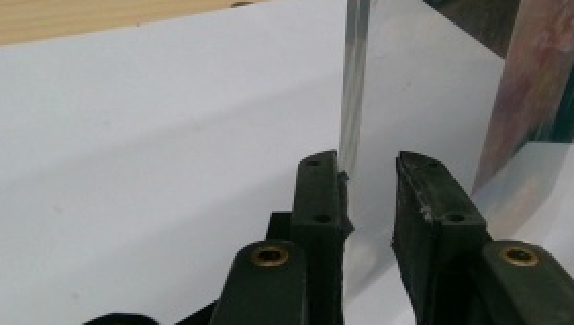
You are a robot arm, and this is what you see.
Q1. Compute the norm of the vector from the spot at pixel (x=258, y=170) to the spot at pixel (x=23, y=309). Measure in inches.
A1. It's about 6.6 inches.

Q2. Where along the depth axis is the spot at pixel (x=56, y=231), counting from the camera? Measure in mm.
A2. 276 millimeters from the camera.

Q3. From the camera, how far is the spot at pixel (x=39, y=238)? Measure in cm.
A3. It's 27.1 centimeters away.

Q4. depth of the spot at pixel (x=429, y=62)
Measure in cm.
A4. The spot at pixel (x=429, y=62) sits about 10.9 centimeters away.

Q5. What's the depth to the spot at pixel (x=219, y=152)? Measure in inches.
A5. Close to 13.7 inches.

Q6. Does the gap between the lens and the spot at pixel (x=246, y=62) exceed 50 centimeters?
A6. no

